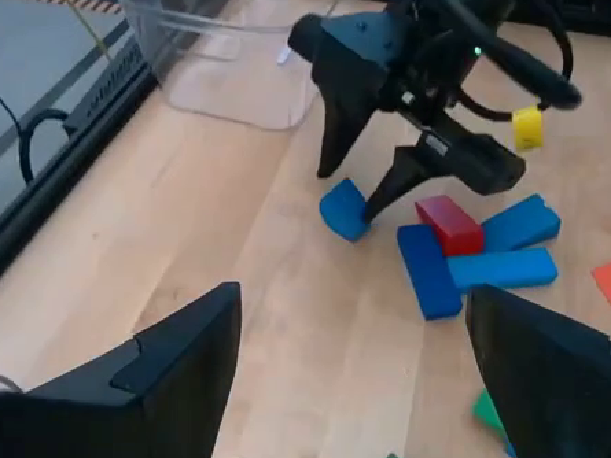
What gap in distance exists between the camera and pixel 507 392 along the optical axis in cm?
9.0

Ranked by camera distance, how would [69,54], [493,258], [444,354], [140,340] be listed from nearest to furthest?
[140,340] < [444,354] < [493,258] < [69,54]

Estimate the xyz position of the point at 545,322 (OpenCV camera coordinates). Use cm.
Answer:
(4.4, 1.7, 8.0)

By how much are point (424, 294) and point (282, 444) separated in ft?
0.432

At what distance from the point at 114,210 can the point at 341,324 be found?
0.675 ft

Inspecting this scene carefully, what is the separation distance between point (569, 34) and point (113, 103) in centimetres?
51.1

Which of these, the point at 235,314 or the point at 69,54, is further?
the point at 69,54

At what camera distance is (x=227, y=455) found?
0.253 m

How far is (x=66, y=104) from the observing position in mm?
1907

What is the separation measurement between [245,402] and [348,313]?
0.089 metres

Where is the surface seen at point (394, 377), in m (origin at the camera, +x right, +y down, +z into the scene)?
(0.056, 0.094, 0.278)

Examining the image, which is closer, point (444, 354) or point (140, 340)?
point (140, 340)

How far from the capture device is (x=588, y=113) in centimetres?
43.0

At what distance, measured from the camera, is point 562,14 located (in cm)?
50.6

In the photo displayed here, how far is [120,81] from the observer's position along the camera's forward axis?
1.472 ft

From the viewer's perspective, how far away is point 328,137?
0.331m

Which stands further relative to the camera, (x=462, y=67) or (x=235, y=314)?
(x=462, y=67)

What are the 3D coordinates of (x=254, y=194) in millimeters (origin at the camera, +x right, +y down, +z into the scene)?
(-42, -29, 373)

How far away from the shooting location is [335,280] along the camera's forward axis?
12.67 inches

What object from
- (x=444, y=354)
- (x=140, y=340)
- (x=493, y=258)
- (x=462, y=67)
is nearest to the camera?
(x=140, y=340)

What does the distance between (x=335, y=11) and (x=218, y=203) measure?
32.5 cm

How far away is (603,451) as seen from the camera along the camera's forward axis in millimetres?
63

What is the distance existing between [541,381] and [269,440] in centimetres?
21.3
